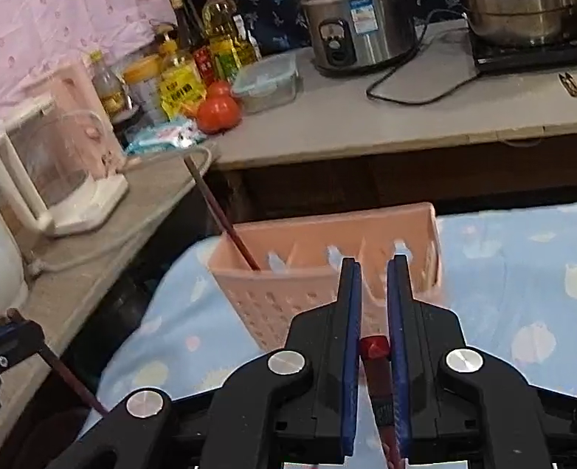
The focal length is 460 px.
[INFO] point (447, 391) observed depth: 7.5 cm
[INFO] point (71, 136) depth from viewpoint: 79.6 cm
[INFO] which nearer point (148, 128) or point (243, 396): point (243, 396)
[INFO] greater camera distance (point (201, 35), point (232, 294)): point (201, 35)
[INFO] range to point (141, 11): 111.6 cm
